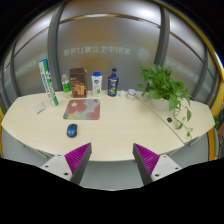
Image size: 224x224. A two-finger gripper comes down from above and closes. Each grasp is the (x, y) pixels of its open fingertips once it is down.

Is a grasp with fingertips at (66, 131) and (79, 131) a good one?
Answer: Yes

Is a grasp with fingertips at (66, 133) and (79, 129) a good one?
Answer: Yes

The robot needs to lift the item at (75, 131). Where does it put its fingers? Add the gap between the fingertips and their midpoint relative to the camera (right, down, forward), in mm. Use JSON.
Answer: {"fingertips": [[66, 135], [78, 127]], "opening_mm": 90, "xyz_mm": [-229, 114, 461]}

